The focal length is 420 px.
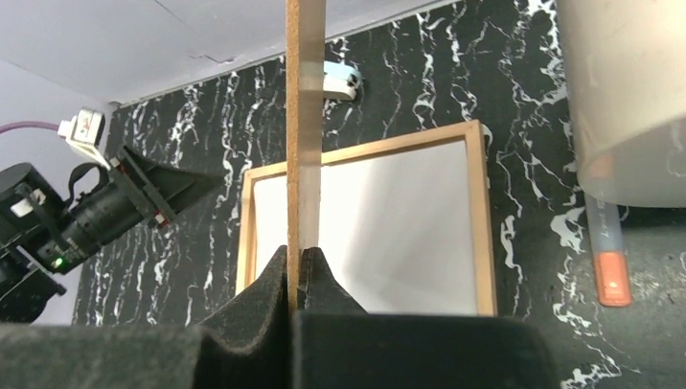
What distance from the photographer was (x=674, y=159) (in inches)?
9.23

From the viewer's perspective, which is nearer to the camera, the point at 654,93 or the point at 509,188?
the point at 654,93

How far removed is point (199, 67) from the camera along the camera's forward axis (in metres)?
0.75

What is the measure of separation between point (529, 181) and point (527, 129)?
0.06m

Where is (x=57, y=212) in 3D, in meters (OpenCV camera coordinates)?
(-0.287, 0.018, 0.399)

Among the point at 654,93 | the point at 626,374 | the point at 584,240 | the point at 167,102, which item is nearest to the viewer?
the point at 654,93

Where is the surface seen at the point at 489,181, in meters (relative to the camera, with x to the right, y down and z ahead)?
(0.154, -0.013, 0.449)

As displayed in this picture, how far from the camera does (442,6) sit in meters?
0.54

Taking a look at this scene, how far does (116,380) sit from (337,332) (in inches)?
0.67

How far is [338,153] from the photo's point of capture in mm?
539

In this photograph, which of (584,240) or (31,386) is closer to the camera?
(31,386)

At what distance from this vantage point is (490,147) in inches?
18.09

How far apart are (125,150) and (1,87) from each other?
1.779 feet

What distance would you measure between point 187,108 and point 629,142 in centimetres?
71.0

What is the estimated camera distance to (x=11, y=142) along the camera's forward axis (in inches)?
29.75

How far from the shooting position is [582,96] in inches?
10.23

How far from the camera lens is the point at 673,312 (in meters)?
0.35

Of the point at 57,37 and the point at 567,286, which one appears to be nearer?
the point at 567,286

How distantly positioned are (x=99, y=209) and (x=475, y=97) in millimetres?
430

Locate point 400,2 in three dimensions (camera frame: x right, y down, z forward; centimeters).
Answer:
(7.5, -25.2, 55.6)

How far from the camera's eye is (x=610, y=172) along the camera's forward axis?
261 millimetres

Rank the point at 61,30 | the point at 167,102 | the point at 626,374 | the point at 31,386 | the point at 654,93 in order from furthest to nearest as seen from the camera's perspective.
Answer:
the point at 167,102 → the point at 61,30 → the point at 626,374 → the point at 654,93 → the point at 31,386

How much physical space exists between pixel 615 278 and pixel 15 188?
540 millimetres
